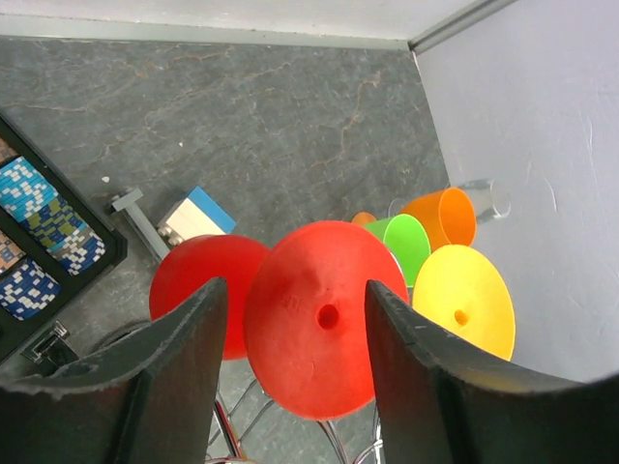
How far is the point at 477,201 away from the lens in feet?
1.957

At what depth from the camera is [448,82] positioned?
2.761 feet

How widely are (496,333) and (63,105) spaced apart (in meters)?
0.440

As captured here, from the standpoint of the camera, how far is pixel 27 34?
1.335 feet

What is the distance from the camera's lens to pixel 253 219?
1.780ft

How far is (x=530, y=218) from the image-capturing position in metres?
0.792

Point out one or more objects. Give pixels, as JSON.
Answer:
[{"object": "red plastic wine glass", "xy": [312, 330]}]

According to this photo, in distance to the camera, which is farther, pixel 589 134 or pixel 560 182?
pixel 560 182

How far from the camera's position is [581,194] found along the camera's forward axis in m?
0.719

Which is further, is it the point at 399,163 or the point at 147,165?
the point at 399,163

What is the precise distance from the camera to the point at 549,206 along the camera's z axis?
0.761 meters

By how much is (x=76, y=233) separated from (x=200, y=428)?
1.018 ft

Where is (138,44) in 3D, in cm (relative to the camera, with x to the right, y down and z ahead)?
(-19.6, -21.5, 47.5)

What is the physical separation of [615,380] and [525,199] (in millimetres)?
848

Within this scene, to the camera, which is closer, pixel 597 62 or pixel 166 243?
pixel 166 243

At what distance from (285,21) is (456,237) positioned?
15.51 inches

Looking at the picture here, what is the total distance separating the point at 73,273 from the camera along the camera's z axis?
355mm

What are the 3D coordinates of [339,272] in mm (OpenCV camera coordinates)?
(12, 16, 163)
